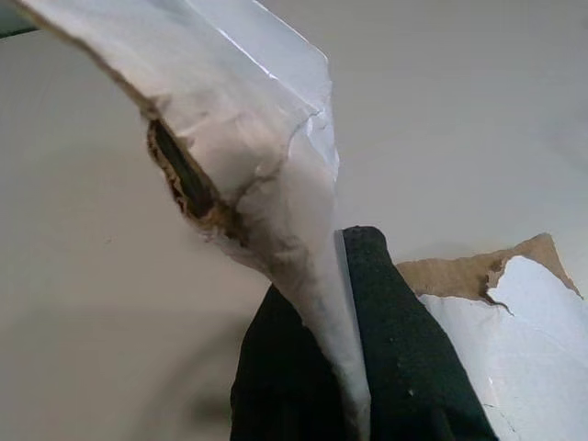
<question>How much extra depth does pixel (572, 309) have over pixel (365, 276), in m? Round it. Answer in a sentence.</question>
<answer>From the camera, pixel (572, 309) is more distant than pixel (365, 276) by 0.04 meters.</answer>
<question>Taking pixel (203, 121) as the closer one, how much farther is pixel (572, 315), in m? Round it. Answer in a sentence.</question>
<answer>The additional distance from the camera to pixel (572, 315), beyond pixel (203, 121), is 0.05 meters.</answer>
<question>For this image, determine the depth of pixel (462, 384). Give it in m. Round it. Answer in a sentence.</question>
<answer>The distance from the camera to pixel (462, 384) comes out to 0.06 meters.</answer>
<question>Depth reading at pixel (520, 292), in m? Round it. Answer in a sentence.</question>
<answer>Pixel (520, 292) has a depth from the camera of 0.11 meters.</answer>
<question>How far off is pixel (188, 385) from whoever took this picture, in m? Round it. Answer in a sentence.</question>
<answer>Measured from the camera, pixel (188, 385) is 0.11 meters away.</answer>
